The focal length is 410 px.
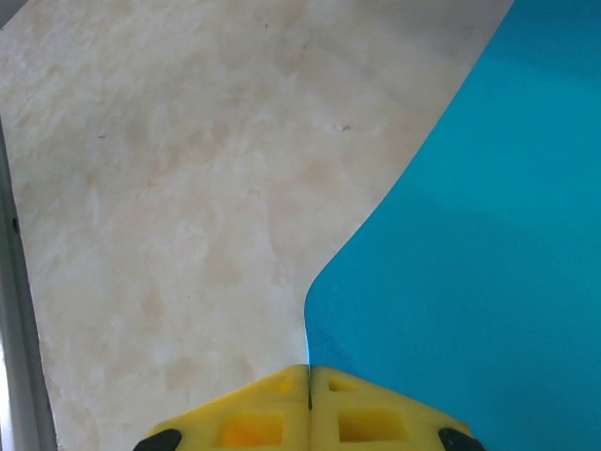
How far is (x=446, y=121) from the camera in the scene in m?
0.141

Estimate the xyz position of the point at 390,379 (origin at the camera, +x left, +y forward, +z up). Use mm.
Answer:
(-26, 115, -44)

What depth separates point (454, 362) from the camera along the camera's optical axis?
0.108 m

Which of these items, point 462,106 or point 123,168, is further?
point 123,168

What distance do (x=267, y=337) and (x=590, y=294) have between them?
0.098m

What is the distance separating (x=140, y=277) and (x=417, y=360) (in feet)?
0.426

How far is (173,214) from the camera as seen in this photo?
193mm

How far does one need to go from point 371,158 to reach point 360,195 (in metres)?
0.016

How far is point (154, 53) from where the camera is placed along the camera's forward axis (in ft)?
0.868

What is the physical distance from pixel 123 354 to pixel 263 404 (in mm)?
123

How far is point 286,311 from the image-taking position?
144 millimetres

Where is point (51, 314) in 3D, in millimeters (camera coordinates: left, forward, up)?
(127, 204, -46)

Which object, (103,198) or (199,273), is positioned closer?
(199,273)

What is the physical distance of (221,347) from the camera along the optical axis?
5.92 inches

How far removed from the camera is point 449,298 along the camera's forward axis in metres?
0.116

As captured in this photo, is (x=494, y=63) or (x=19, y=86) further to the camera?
(x=19, y=86)

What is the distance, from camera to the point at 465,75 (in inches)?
5.90

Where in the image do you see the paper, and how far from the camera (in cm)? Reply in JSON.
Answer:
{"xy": [490, 239], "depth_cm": 11.6}
